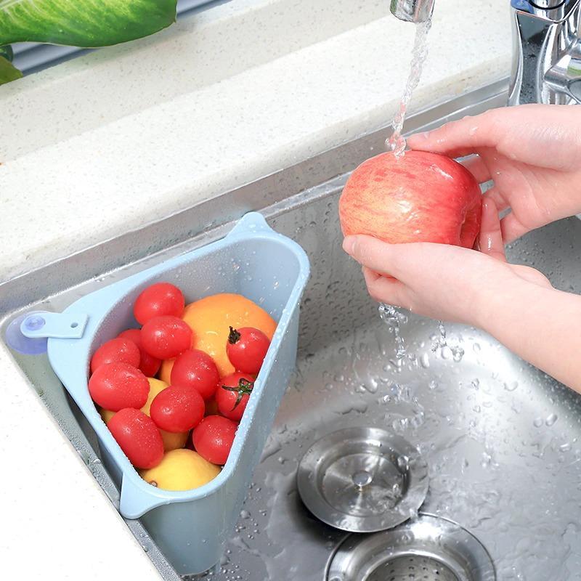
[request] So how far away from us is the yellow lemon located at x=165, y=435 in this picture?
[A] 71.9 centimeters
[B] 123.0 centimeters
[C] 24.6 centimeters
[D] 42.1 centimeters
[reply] A
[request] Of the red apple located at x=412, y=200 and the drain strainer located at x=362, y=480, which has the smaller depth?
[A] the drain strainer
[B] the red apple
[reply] B
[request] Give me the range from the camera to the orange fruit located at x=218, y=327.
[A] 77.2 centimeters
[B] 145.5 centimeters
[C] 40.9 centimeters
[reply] A
